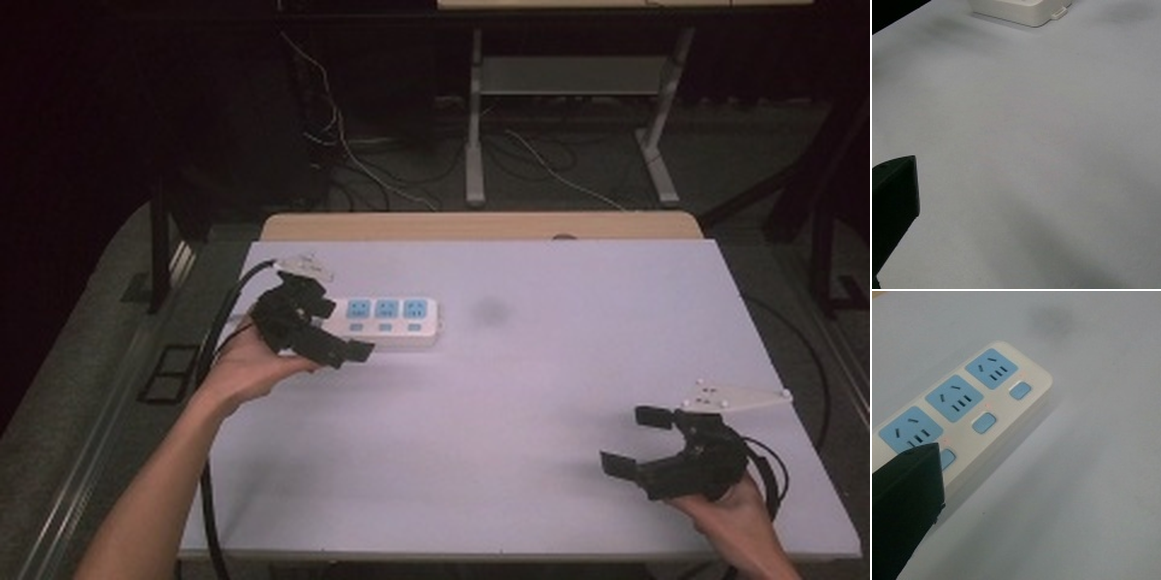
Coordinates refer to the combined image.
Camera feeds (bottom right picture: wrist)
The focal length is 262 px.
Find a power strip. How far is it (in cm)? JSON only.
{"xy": [947, 414], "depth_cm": 20.1}
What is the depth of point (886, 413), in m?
0.229
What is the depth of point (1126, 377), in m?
0.279
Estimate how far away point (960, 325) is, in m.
0.282
